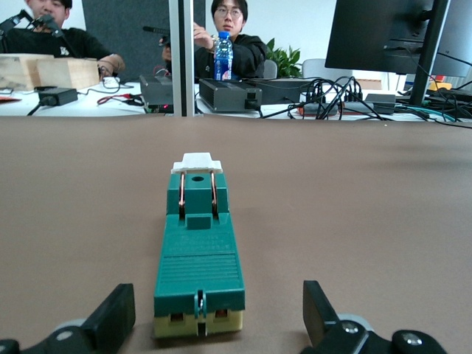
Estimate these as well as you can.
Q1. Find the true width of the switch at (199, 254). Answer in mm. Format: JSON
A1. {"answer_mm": 40}

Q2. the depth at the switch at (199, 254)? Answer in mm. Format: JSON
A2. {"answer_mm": 150}

